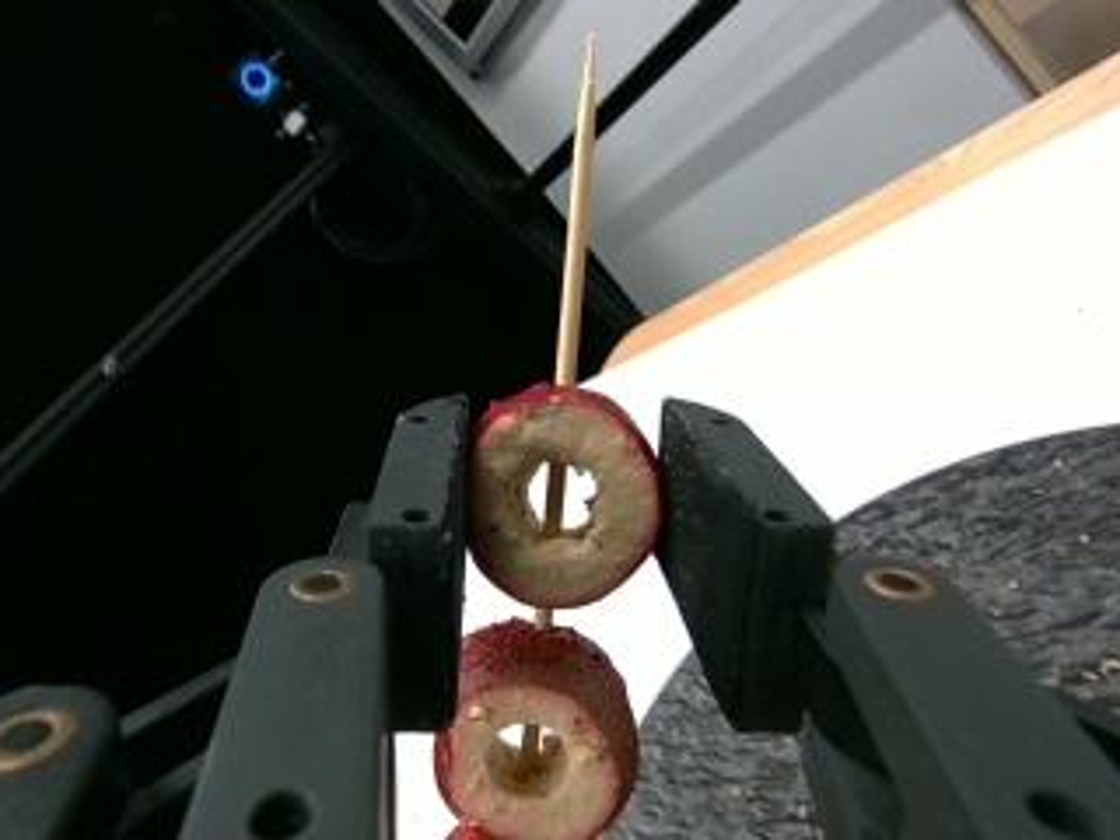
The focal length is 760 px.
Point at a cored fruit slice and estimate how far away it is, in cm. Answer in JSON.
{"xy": [558, 425], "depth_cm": 10.2}
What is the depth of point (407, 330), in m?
1.456
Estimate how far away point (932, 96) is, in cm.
125.9
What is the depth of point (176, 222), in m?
1.282
